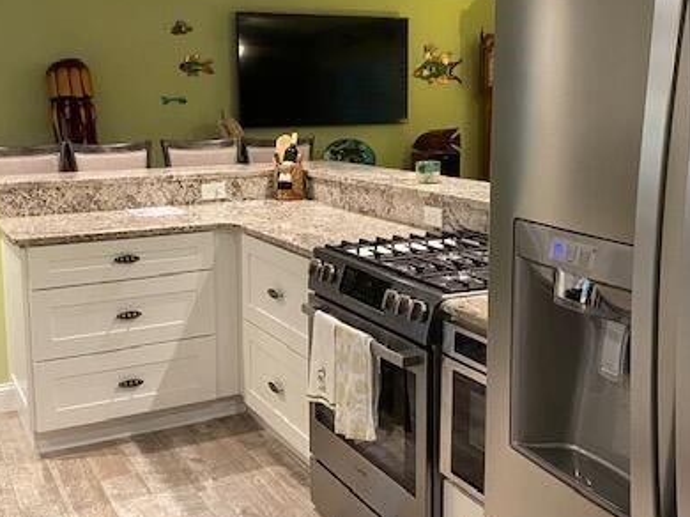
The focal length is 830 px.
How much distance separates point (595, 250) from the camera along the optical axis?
1214 mm

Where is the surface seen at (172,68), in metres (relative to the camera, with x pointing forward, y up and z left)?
(6.60, 1.54, 1.40)

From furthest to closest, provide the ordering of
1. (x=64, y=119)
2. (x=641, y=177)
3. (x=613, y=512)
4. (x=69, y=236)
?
(x=64, y=119), (x=69, y=236), (x=613, y=512), (x=641, y=177)

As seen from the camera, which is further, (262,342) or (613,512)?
(262,342)

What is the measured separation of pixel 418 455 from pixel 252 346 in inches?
51.3

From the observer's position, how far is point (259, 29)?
681cm

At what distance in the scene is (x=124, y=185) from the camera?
380 cm

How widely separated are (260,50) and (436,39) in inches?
73.6

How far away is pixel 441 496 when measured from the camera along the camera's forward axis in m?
2.14

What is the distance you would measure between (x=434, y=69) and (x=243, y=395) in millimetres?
4052

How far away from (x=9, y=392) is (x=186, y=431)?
85 centimetres

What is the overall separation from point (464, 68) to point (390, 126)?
1.04 metres

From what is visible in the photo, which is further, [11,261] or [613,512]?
[11,261]

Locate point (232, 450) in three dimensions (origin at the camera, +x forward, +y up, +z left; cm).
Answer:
(325, -74, 43)

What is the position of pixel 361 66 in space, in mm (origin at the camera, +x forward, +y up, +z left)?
(7359, 1723, -150)

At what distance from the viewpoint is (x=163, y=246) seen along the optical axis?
3.24 metres

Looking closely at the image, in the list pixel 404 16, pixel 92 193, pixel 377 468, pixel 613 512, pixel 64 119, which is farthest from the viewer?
pixel 404 16

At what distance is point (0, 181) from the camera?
355 cm

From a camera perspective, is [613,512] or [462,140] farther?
[462,140]

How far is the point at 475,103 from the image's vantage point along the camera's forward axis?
8192 mm

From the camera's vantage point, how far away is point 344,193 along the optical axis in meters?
3.76

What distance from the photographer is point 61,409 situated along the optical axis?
10.4 ft

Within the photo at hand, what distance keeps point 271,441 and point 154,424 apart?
50 centimetres
